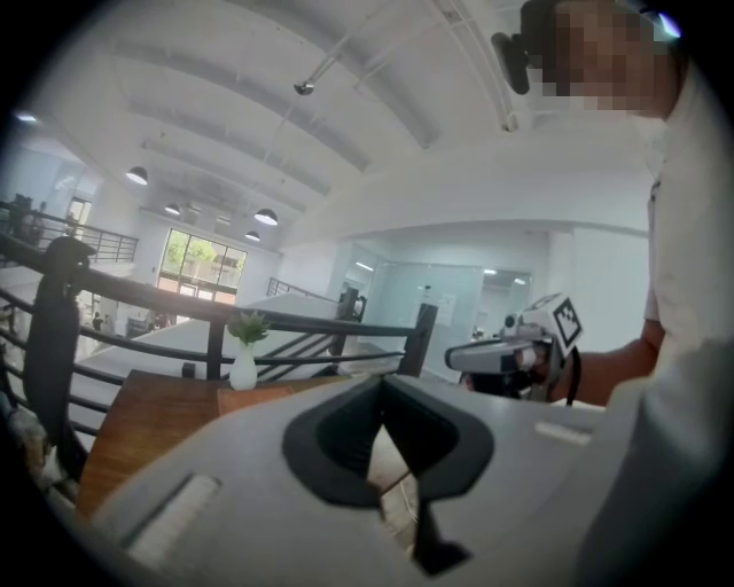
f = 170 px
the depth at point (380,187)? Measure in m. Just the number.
2.76
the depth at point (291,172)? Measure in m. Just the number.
3.52
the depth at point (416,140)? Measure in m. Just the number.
2.01
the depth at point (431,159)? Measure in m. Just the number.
2.10
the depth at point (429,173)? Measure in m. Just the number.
2.07
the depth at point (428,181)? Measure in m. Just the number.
2.06
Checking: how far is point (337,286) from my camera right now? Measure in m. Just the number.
3.91
